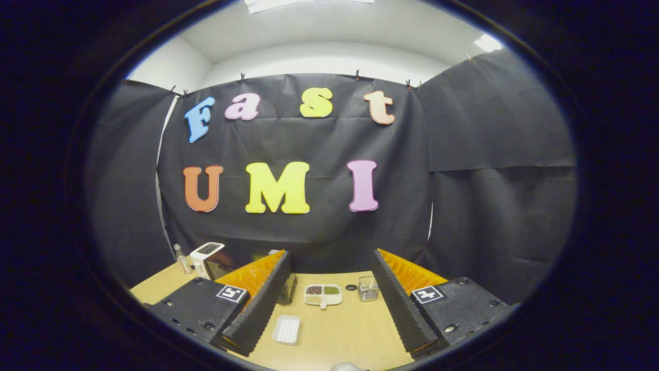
Would the point at x=352, y=89 be more than 38 centimetres from the camera in this shot? Yes or no?
yes
Would the white toaster oven at x=207, y=258 be more than 80 centimetres from the camera in this shot? Yes or no?
no
Would the point at x=399, y=238 be more than 40 centimetres from the camera in this shot? Yes or no?
yes
